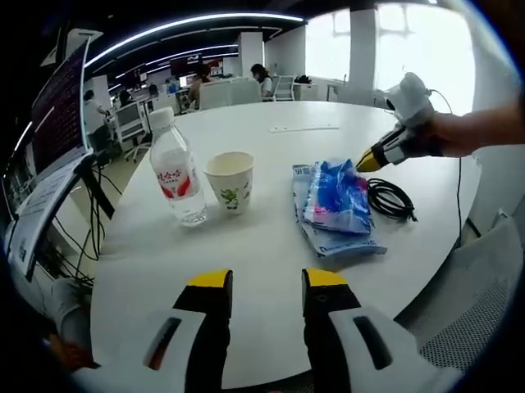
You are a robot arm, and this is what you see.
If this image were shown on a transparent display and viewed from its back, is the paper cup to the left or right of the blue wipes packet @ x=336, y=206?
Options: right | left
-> right
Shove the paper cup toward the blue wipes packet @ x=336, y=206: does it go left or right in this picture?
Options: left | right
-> right
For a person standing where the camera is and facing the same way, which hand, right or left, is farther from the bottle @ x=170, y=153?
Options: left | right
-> right
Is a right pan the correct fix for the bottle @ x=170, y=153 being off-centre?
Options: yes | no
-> no
